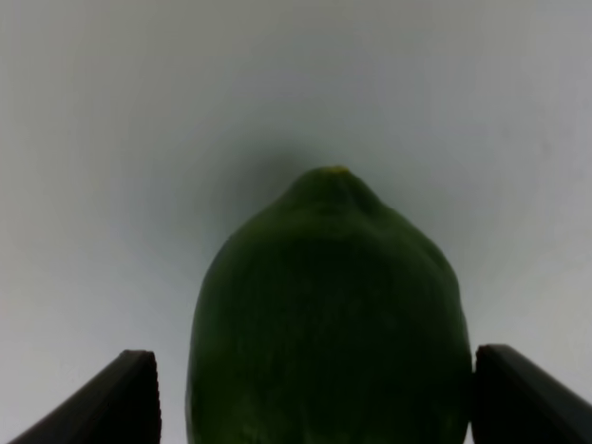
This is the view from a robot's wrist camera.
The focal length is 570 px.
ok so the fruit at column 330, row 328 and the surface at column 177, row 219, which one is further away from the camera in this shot The surface at column 177, row 219
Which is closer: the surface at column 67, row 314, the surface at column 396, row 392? The surface at column 396, row 392
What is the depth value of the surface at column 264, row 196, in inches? 5.6 inches
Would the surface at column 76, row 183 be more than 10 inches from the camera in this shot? No
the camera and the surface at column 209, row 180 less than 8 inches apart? Yes
